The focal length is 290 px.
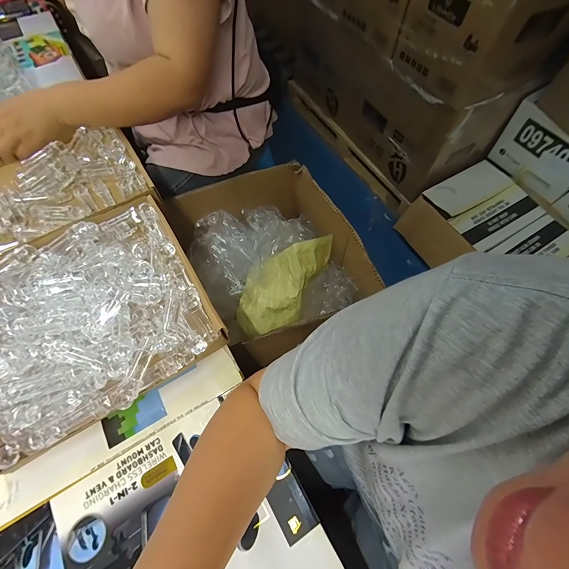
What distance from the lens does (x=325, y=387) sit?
0.760 ft

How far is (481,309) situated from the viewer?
0.506 feet

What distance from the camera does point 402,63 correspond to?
3.506 feet

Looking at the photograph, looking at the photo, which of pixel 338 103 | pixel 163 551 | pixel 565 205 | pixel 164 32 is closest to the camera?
pixel 163 551

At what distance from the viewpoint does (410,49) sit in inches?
40.35

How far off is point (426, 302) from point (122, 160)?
58.7cm

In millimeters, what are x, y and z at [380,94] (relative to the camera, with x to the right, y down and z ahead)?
(397, -786, 1210)

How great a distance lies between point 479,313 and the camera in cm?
15.4

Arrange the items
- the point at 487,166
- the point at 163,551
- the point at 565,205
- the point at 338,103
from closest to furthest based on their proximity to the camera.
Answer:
the point at 163,551, the point at 565,205, the point at 487,166, the point at 338,103

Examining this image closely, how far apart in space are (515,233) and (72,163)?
1.309 m

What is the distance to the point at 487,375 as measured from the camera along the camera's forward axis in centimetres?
15.4

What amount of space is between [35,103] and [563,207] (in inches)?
57.25

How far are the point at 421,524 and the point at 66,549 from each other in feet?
1.227

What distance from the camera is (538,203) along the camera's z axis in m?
1.093

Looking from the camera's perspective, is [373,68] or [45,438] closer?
[45,438]

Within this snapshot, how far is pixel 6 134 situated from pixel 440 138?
120.2 cm

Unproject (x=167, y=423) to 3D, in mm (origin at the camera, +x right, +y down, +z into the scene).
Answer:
(-150, 177, 375)

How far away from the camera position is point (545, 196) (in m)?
1.070

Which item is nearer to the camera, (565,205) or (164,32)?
(164,32)

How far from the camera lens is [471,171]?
3.709ft

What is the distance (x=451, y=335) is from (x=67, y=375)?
394 millimetres

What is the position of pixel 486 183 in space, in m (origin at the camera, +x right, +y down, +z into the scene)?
(0.784, -0.393, 1.139)

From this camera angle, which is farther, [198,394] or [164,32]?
[164,32]
